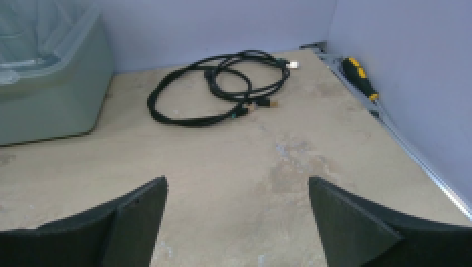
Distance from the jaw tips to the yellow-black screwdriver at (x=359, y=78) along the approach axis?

Around 11.5 inches forward.

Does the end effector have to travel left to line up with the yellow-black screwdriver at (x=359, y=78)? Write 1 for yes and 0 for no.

0

